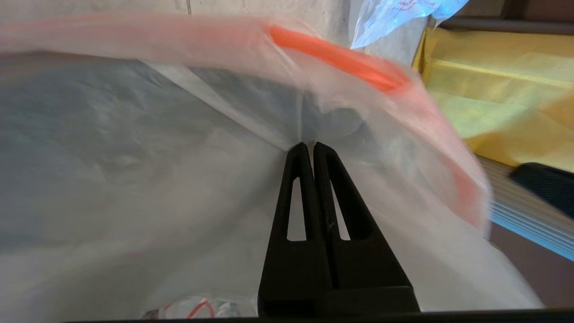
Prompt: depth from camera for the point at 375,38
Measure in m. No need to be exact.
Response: Roughly 0.42 m.

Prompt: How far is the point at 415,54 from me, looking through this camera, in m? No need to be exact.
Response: Roughly 0.56 m.

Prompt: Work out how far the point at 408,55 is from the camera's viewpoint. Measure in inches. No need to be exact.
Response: Roughly 22 in.

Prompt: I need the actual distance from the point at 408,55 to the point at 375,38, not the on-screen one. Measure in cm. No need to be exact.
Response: Roughly 18 cm.

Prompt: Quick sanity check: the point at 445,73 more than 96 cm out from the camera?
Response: No.

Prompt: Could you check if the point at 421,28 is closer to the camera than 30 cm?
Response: No.

